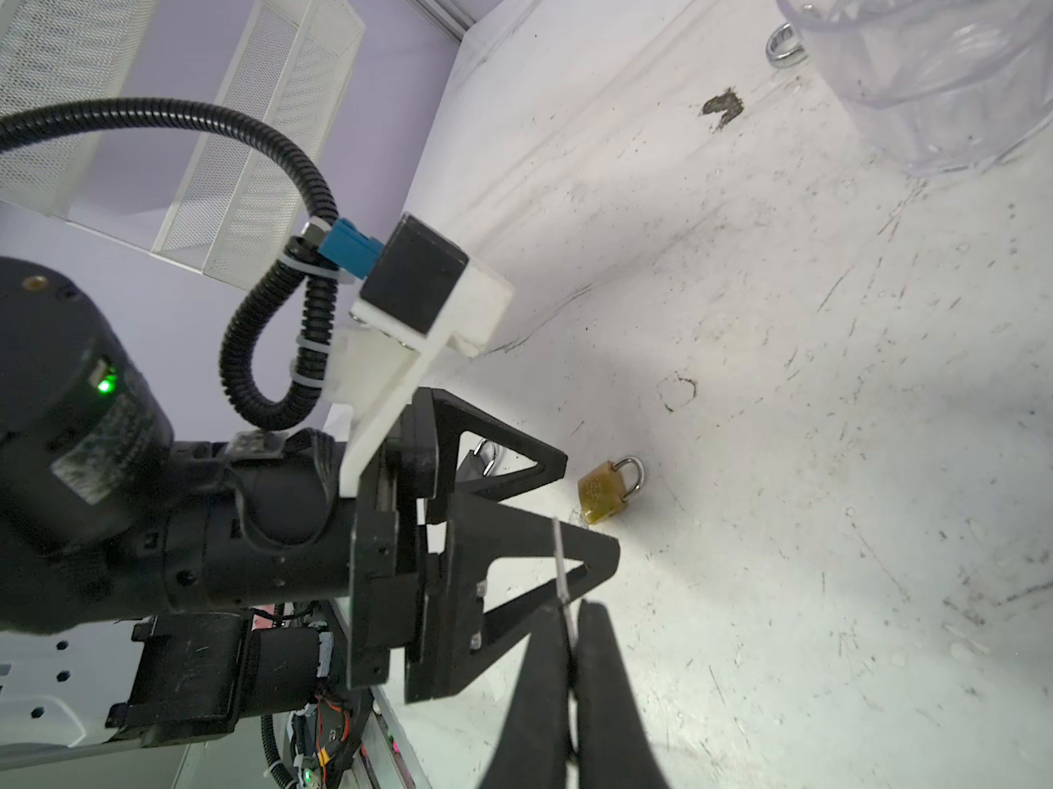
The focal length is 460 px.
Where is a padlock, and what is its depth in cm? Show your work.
Location: (604, 494)
Opposite edges: (580, 503), (646, 470)
Size in pixels = sqrt((646 - 580)^2 + (503 - 470)^2) = 74 px
True size: about 4.0 cm
Distance from the camera = focal length * true size / size in pixels = 460 * 4.0 / 74 = 24.9 cm
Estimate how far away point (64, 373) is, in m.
0.10
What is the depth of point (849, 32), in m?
0.14
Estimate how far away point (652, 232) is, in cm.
29.4
